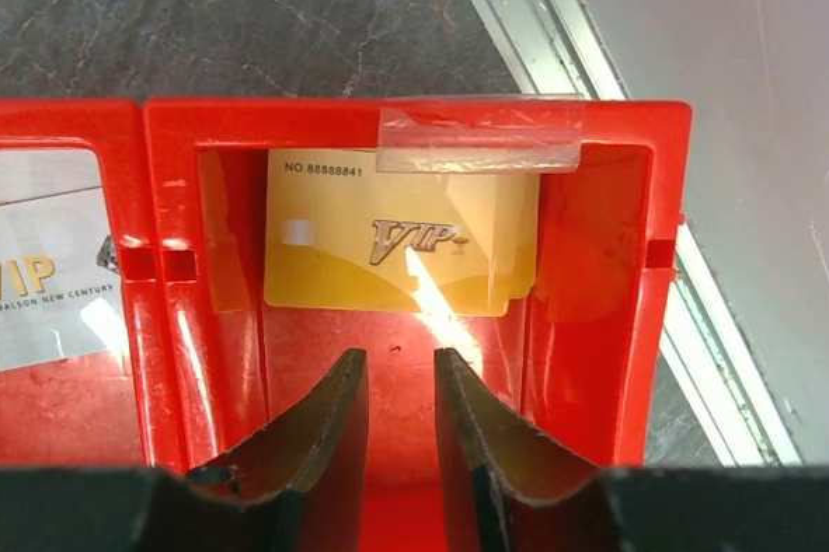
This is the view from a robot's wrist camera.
Of the red tray @ column 564, row 355 and the white card @ column 6, row 282, which one is farther from the gripper's fingertips? -> white card
Straight-line check: does the gold card @ column 394, row 243 lie more than 2.9 cm from the fingertips? Yes or no? -> yes
